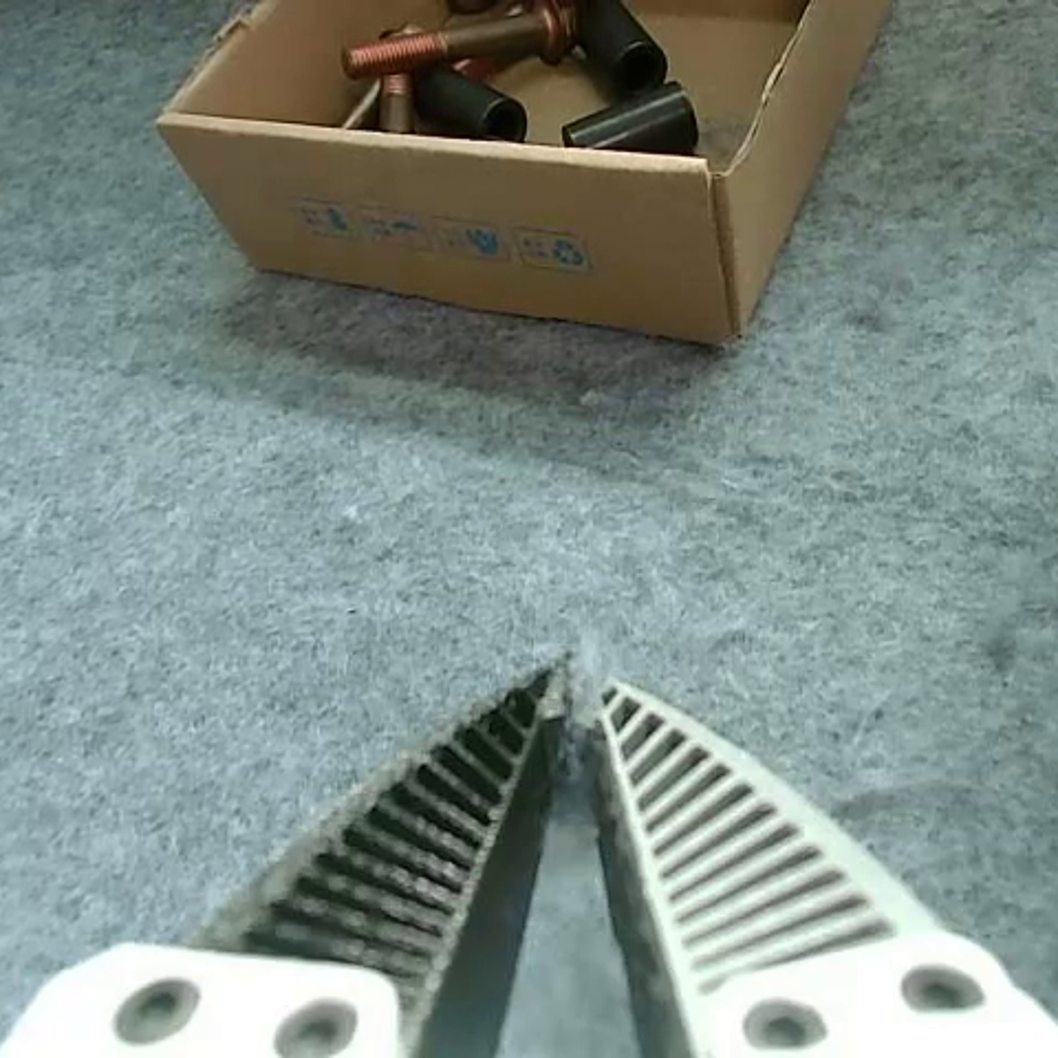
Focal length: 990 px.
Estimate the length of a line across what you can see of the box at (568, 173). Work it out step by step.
Real span ≈ 16.3 cm
Opposite edges: (186, 173), (816, 173)
Span in pixels = 816 − 186 = 630 px
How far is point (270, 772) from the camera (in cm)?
20.2
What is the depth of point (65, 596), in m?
0.238
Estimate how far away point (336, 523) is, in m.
0.234
